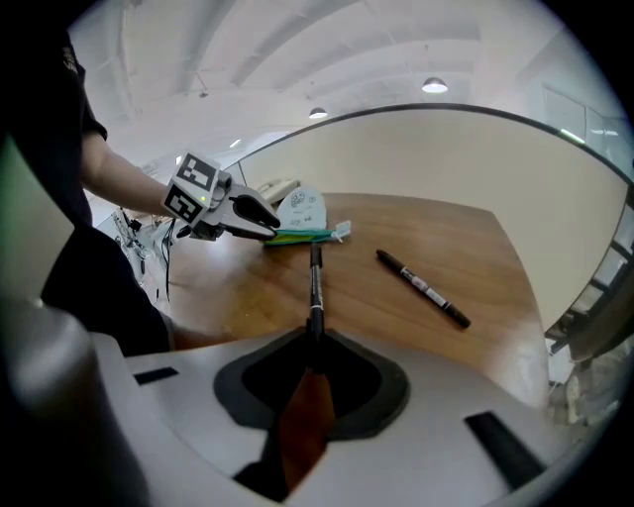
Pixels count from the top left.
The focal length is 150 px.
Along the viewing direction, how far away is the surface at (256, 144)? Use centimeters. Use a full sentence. From the viewpoint of this photo, the surface at (256, 144) is 396.1 centimeters away.
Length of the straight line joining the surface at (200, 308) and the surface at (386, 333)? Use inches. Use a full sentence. The straight-line distance between the surface at (200, 308) and the surface at (386, 333) is 9.8 inches.
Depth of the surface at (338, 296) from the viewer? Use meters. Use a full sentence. From the lens, the surface at (338, 296) is about 0.167 meters away.
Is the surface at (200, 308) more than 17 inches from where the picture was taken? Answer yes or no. no
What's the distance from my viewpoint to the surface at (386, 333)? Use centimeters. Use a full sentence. The range from the camera to the surface at (386, 333) is 12.1 centimeters.
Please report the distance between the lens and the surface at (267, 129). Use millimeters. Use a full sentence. Looking through the camera, the surface at (267, 129) is about 3788 millimeters away.
